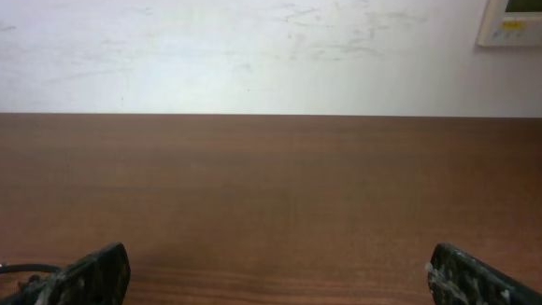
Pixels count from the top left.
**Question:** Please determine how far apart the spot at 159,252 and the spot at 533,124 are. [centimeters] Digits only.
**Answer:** 69.3

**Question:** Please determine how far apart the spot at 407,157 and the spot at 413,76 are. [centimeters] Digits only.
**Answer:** 19.0

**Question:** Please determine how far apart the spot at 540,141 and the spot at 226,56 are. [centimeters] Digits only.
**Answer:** 57.9

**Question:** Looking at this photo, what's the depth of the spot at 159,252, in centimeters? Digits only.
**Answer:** 32.0

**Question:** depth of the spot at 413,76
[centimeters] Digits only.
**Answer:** 57.3

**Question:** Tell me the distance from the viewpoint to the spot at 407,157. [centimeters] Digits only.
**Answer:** 47.4

